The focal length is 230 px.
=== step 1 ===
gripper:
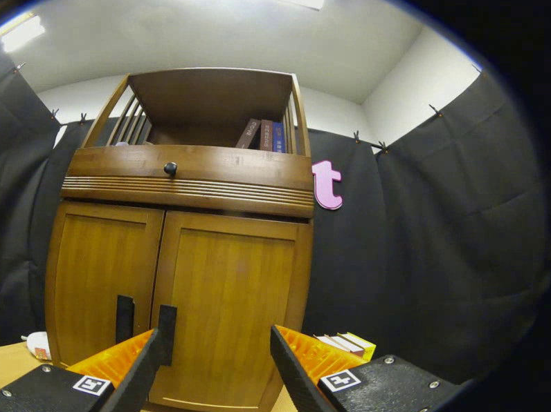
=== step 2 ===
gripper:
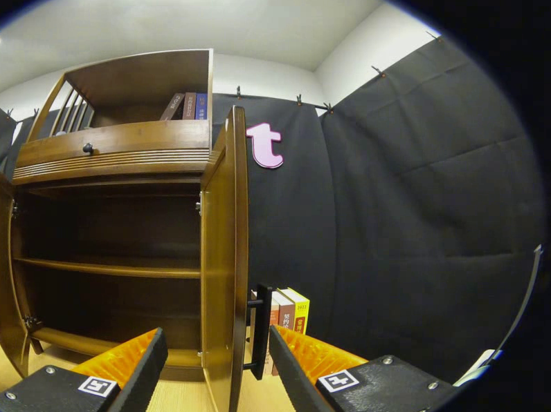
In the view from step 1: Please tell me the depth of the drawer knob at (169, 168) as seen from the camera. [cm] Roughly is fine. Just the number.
39
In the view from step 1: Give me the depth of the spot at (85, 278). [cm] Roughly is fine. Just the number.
30
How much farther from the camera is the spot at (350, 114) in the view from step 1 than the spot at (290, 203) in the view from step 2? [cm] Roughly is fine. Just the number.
102
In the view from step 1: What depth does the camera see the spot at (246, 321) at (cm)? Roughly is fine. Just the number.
35
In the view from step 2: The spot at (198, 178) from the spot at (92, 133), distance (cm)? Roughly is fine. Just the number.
32
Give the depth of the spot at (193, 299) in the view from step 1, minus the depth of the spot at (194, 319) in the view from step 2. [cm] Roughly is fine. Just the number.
-34
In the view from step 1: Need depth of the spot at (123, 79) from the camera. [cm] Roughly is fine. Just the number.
55
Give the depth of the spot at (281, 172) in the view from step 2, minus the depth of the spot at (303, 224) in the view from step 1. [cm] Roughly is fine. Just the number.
70
